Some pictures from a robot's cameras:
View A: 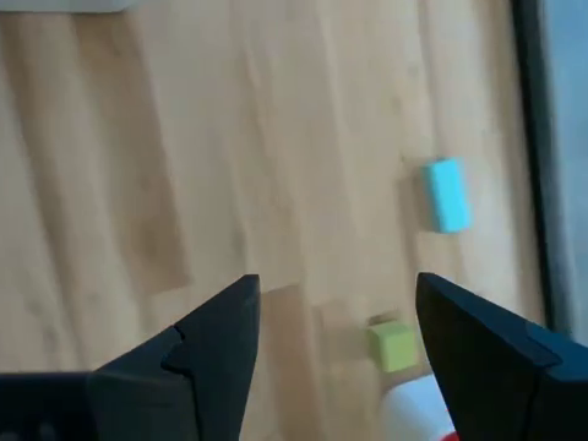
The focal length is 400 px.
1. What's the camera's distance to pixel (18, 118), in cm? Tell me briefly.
From the lens, pixel (18, 118) is about 26.7 centimetres away.
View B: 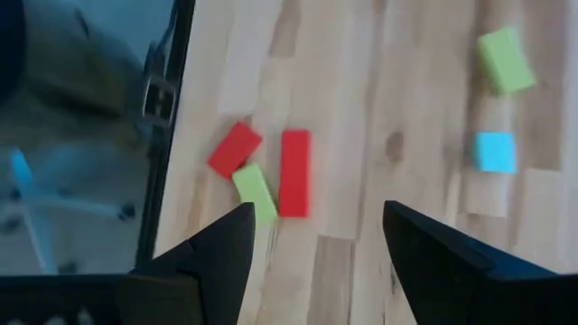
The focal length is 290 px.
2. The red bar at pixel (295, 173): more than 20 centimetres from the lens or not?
yes
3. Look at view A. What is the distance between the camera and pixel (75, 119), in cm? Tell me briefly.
Pixel (75, 119) lies at roughly 27.5 centimetres from the camera.
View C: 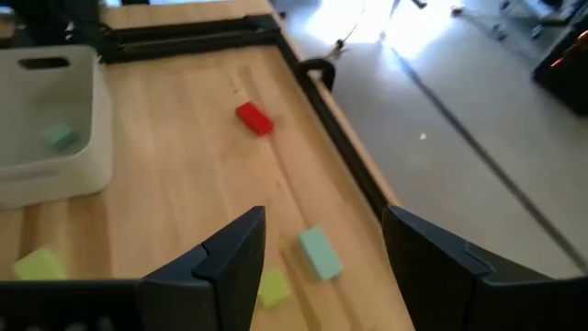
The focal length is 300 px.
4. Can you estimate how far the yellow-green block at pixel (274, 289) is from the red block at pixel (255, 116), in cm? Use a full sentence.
Measured in 3D, the distance from the red block at pixel (255, 116) to the yellow-green block at pixel (274, 289) is 26.5 centimetres.
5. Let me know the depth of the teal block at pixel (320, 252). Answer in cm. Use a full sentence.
By my estimate, the teal block at pixel (320, 252) is 35.9 centimetres from the camera.
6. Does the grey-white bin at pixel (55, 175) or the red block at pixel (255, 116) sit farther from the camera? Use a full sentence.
Between the grey-white bin at pixel (55, 175) and the red block at pixel (255, 116), the one lying at greater depth is the red block.
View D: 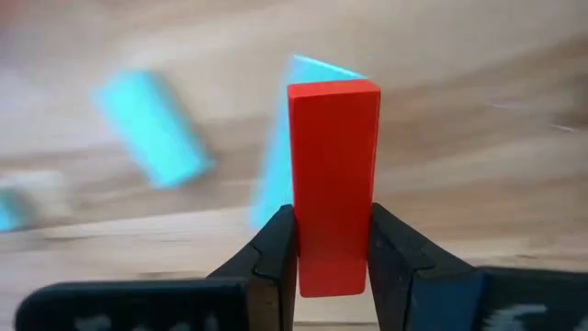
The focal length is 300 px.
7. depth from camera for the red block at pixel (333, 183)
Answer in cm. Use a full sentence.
The red block at pixel (333, 183) sits 8.6 centimetres from the camera.
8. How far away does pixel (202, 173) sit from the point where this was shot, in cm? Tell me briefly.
The z-distance from the camera to pixel (202, 173) is 19.8 centimetres.
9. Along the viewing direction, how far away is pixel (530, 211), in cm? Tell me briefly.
Along the camera's viewing axis, pixel (530, 211) is 15.5 centimetres out.
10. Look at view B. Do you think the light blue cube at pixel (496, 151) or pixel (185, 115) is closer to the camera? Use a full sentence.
Looking at the light blue cube at pixel (496, 151) and pixel (185, 115), what sits nearer the lens is the light blue cube at pixel (496, 151).
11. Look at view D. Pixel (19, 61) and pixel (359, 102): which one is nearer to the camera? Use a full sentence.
Comparing pixel (19, 61) and pixel (359, 102), the smaller distance from the camera belongs to pixel (359, 102).
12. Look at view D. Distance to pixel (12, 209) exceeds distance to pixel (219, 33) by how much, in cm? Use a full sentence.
The camera's distance to pixel (12, 209) is greater than its distance to pixel (219, 33) by 8.7 centimetres.
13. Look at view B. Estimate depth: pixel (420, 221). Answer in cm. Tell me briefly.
Pixel (420, 221) has a depth from the camera of 8.6 centimetres.
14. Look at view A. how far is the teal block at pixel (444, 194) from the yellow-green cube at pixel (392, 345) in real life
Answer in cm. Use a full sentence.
The distance from the yellow-green cube at pixel (392, 345) to the teal block at pixel (444, 194) is 13.6 centimetres.
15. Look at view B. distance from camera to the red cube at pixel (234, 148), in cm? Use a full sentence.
The red cube at pixel (234, 148) lies at roughly 32.2 centimetres from the camera.
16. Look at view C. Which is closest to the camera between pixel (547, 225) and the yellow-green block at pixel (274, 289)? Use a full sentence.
Measured from the camera, the closer of pixel (547, 225) and the yellow-green block at pixel (274, 289) is the yellow-green block at pixel (274, 289).
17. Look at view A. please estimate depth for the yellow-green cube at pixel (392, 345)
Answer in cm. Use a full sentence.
From the lens, the yellow-green cube at pixel (392, 345) is about 32.9 centimetres away.
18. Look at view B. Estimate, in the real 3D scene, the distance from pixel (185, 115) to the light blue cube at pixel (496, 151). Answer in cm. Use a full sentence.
The straight-line distance between pixel (185, 115) and the light blue cube at pixel (496, 151) is 33.2 centimetres.
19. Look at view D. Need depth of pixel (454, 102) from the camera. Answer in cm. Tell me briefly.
Looking through the camera, pixel (454, 102) is about 14.8 centimetres away.
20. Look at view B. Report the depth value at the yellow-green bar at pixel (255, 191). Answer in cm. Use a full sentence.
The depth of the yellow-green bar at pixel (255, 191) is 31.4 centimetres.
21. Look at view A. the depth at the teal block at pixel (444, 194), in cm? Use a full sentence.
The teal block at pixel (444, 194) appears at a camera distance of 34.0 centimetres.
